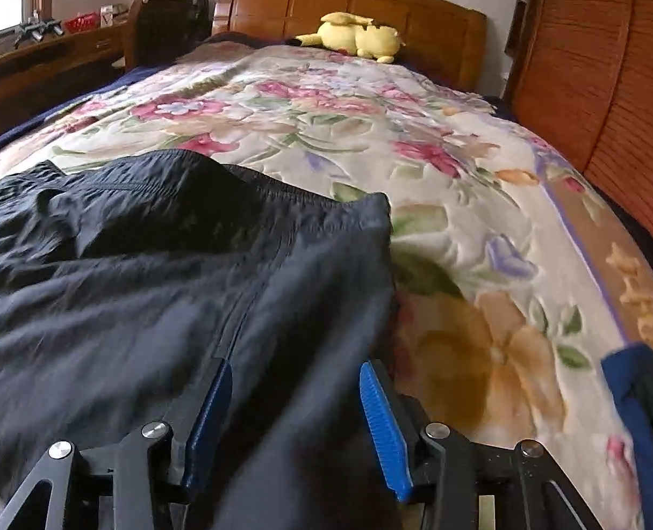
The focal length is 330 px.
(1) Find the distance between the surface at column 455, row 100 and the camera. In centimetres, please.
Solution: 118.0
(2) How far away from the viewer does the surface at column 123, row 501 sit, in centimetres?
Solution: 4.2
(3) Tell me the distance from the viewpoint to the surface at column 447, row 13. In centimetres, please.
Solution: 128.3
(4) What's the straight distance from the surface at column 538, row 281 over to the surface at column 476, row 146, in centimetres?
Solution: 46.3
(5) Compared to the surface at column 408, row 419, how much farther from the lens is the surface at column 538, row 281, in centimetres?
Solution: 30.0
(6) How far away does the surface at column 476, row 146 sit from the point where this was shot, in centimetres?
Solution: 71.7
